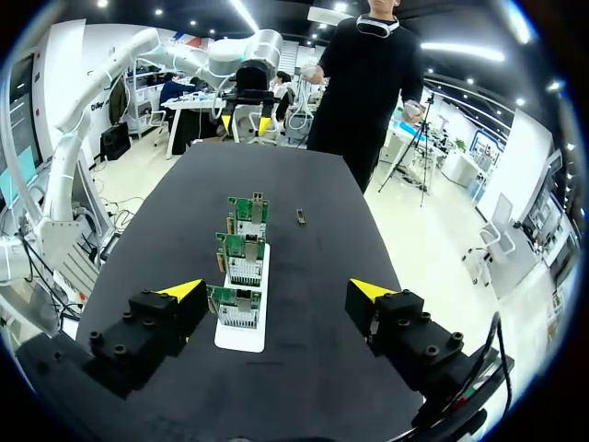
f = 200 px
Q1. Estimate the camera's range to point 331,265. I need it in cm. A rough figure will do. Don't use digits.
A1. Thirty-nine centimetres.

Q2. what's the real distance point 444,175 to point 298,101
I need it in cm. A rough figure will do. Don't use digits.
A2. Three hundred sixty-eight centimetres.

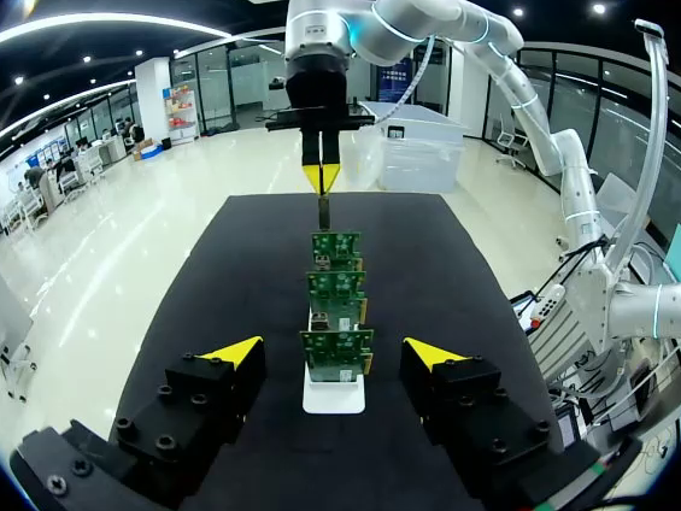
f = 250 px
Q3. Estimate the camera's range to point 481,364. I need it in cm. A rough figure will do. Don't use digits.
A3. Eight centimetres.

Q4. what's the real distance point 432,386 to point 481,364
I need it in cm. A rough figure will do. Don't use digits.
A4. Two centimetres.

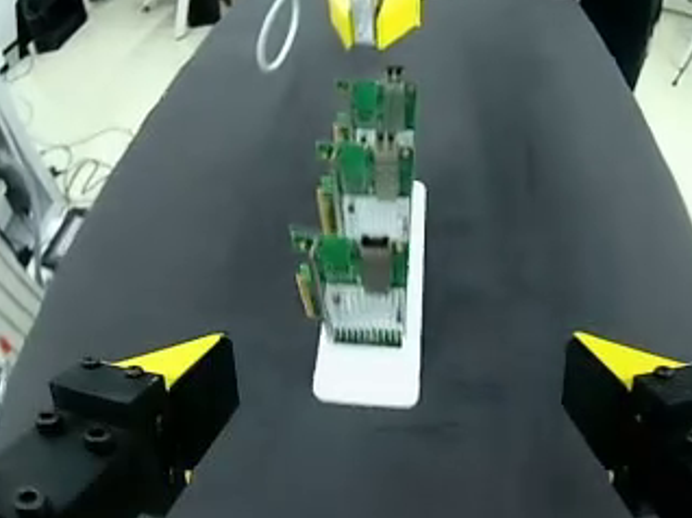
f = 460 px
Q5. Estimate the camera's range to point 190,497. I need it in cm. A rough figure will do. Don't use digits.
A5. Thirty centimetres.

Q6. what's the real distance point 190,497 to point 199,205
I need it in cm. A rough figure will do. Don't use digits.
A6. Twenty-nine centimetres.

